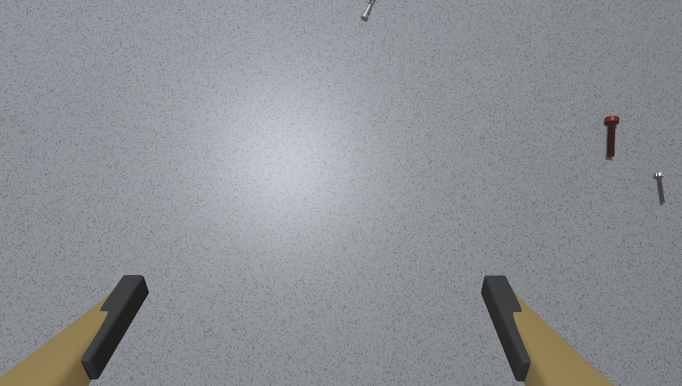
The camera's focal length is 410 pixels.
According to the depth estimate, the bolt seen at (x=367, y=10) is 39.3 centimeters from the camera.
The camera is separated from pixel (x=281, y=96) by 37.9 centimeters.
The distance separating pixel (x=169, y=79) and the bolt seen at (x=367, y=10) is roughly 19.6 centimeters.
